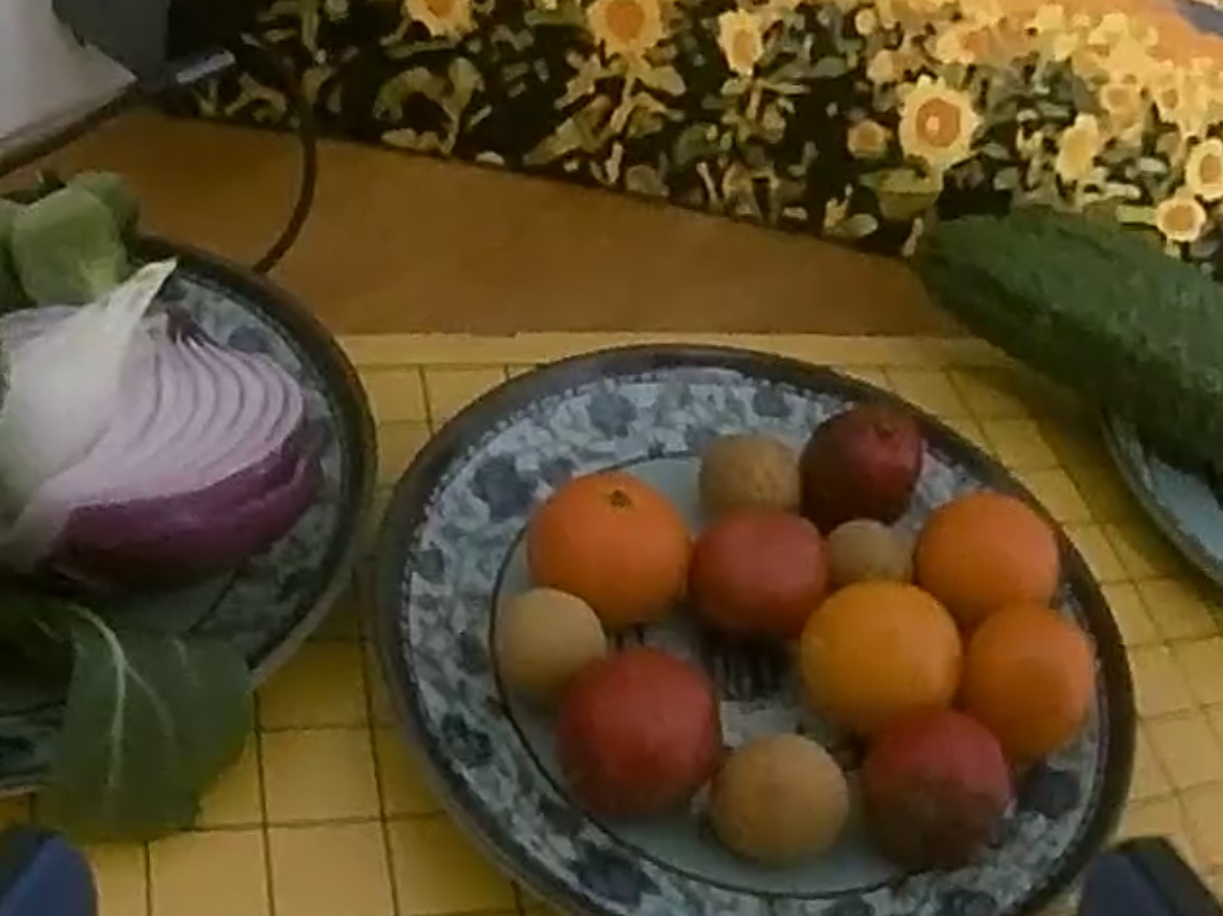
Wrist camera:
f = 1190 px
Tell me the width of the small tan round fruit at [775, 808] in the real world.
About 2.7 centimeters.
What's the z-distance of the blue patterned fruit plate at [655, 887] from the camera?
About 21.8 centimeters.
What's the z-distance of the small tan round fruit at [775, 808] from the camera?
About 21.8 centimeters.
